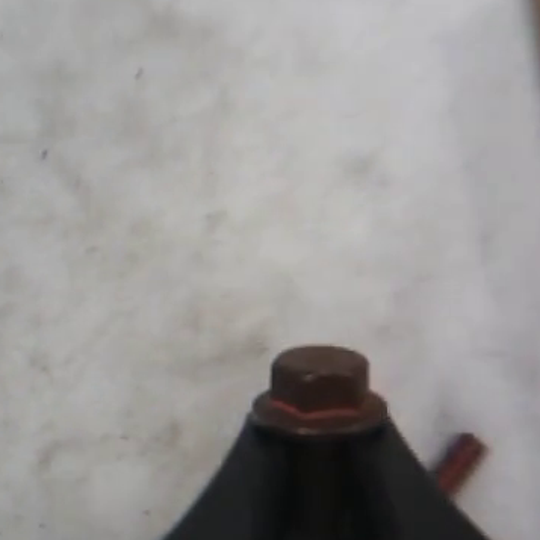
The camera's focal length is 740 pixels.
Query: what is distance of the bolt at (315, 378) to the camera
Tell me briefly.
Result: Measured from the camera, the bolt at (315, 378) is 97 millimetres away.
